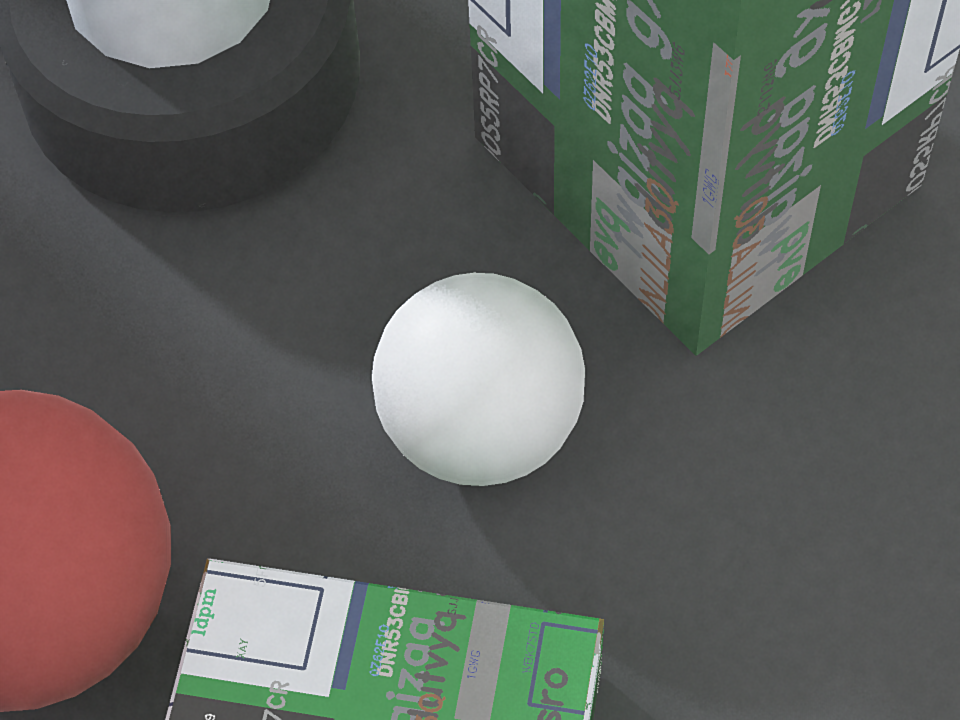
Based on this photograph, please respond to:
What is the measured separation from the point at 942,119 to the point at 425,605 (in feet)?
0.574

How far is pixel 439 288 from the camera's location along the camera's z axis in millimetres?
422

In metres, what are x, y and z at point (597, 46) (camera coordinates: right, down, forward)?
(0.022, -0.059, 0.405)

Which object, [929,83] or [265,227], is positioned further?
[265,227]

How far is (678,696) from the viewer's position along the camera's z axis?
16.52 inches

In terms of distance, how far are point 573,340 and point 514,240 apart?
0.176ft

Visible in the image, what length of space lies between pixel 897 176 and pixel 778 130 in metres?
0.070

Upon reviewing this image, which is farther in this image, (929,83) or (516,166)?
(516,166)

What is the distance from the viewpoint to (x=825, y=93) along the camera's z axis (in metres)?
0.402

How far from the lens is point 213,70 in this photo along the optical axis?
45.3 cm

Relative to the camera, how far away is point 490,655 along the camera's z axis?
1.292 ft

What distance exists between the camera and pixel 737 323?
1.505 ft

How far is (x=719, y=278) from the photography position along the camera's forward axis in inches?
17.05

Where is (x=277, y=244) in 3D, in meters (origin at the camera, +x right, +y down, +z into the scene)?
(-0.045, -0.026, 0.473)

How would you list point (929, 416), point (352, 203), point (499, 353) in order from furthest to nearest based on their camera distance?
point (352, 203) > point (929, 416) > point (499, 353)

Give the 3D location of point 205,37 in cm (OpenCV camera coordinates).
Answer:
(-5.8, -6.8, 44.9)

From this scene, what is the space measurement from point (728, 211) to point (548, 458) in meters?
0.061

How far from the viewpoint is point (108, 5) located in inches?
17.28

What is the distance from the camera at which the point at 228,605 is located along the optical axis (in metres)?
0.400

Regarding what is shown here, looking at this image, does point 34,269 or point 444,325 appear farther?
point 34,269

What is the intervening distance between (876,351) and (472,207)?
0.094m

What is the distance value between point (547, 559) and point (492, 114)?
101 mm

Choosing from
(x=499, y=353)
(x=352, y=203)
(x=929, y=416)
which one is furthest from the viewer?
(x=352, y=203)
